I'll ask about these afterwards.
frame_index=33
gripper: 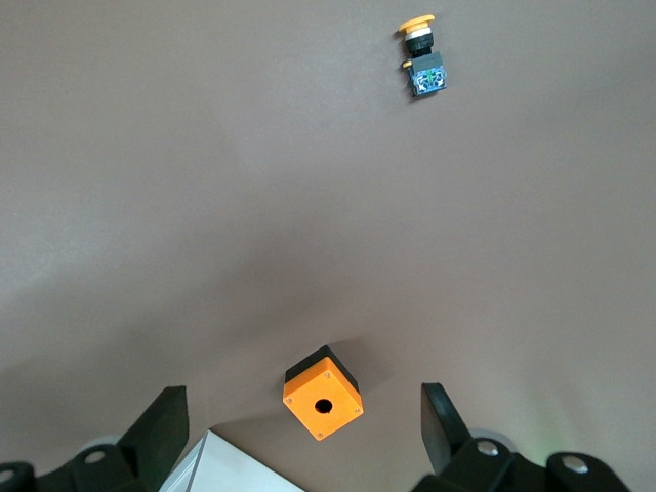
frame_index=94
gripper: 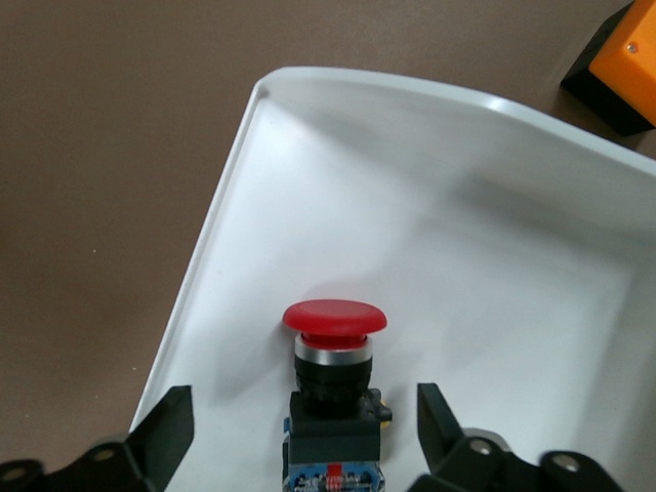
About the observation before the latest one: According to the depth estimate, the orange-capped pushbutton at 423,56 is 42.2 centimetres from the camera.
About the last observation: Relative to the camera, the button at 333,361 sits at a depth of 14.3 centimetres.
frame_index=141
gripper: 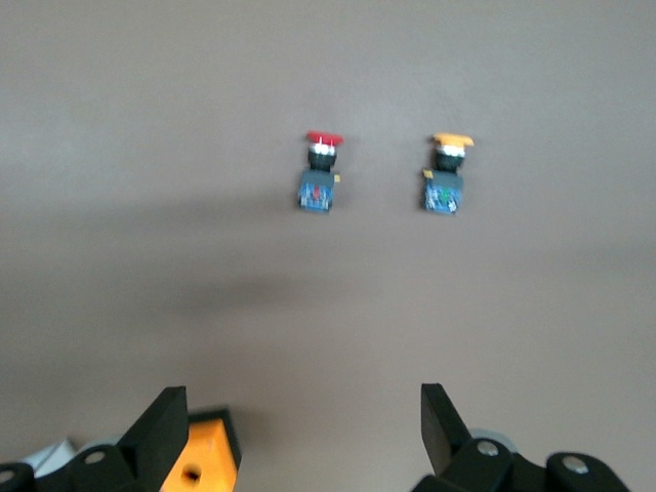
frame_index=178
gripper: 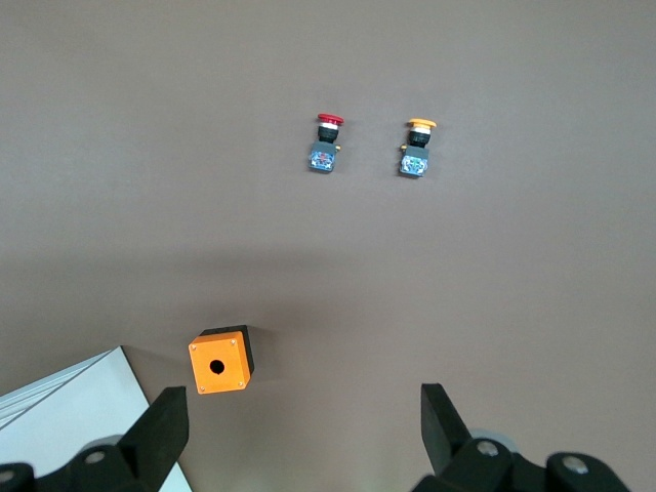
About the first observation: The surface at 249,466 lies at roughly 55.5 centimetres from the camera.
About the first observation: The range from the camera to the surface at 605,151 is 48.7 centimetres.
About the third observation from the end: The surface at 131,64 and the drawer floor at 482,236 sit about 28.4 centimetres from each other.
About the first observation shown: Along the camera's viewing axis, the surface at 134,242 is 48.8 centimetres out.
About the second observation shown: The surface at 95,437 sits 30.8 centimetres from the camera.
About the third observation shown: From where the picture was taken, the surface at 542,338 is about 46.1 centimetres away.
